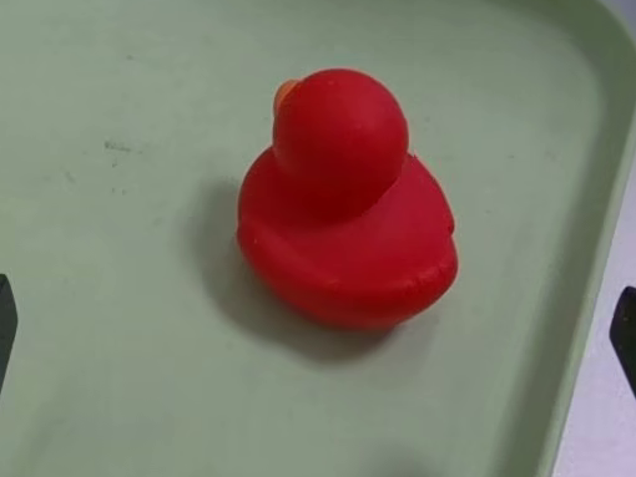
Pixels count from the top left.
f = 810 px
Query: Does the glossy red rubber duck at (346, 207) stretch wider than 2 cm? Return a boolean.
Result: True
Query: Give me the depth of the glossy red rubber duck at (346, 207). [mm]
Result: Approximately 158 mm.
